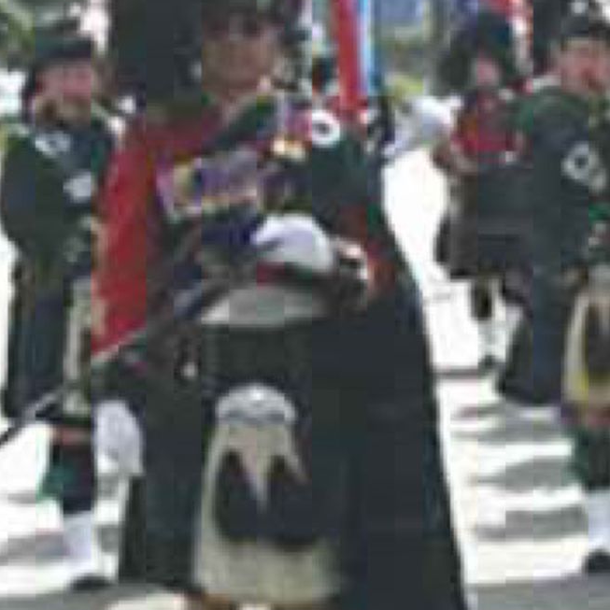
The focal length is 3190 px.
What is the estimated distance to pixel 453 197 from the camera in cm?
1669

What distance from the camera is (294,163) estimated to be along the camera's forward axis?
20.8 feet

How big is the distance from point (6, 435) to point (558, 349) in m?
3.79

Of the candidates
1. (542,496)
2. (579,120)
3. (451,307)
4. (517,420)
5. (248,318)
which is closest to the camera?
(248,318)

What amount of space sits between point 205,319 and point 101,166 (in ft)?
13.1

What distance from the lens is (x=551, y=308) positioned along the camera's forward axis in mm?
10132

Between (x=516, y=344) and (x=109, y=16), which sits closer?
(x=109, y=16)

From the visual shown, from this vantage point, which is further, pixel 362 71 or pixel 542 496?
pixel 542 496

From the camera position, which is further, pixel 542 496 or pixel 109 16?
pixel 542 496

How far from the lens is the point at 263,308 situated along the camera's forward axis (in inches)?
249

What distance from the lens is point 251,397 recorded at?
20.7 ft

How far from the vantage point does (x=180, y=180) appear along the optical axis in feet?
20.9

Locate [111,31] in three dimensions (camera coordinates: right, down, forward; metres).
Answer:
(-0.40, -0.56, 6.53)

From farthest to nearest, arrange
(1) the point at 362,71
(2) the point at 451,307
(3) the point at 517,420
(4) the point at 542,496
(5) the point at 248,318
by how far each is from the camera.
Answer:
(2) the point at 451,307 → (3) the point at 517,420 → (4) the point at 542,496 → (1) the point at 362,71 → (5) the point at 248,318

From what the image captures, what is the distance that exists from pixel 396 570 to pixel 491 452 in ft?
22.3

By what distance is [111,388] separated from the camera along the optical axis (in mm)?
6696

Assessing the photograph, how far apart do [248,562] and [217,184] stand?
75cm

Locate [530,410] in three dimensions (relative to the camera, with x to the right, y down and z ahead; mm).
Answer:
(1025, 481, 14557)

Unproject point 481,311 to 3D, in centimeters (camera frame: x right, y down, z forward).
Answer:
(91, 3, 1645)

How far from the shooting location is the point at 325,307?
632 centimetres

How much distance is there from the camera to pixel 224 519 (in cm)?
634

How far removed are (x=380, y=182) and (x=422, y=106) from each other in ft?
0.88

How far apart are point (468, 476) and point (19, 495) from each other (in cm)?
174
